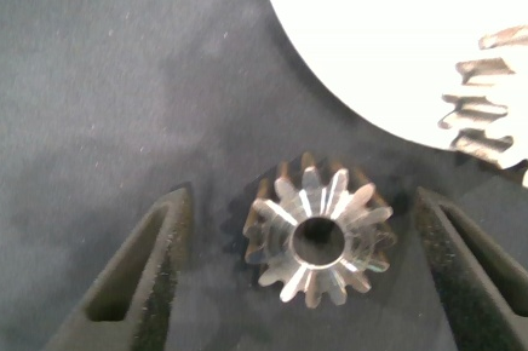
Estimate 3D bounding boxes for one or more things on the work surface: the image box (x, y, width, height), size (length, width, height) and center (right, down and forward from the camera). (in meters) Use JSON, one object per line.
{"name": "small metal gear", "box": [243, 154, 151, 155], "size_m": [0.041, 0.040, 0.025], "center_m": [0.016, 0.015, 0.120]}

